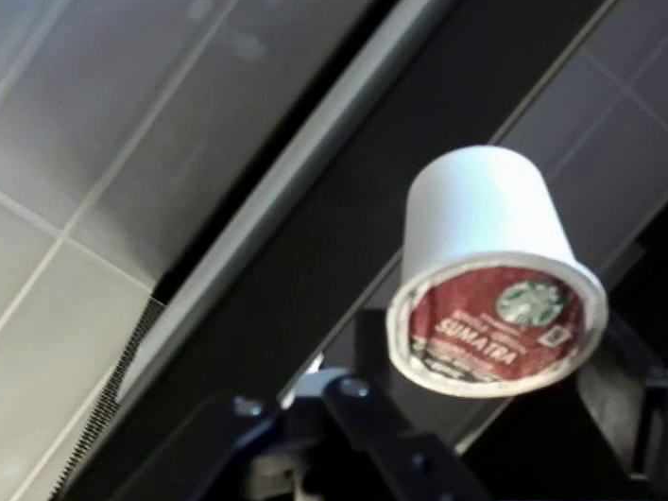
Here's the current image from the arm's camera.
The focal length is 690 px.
How far from the camera would you say the coffee pod seen at <479, 209> is? Answer in a sentence.
Answer:
I'd estimate 0.16 meters.
So how far away from us is the point at <422, 302> in this picture? Tell me briefly.
Answer:
Around 0.15 meters.
Distance from camera to the point at <466, 246>: does it exceed 0.22 meters? Answer yes or no.
Answer:
No
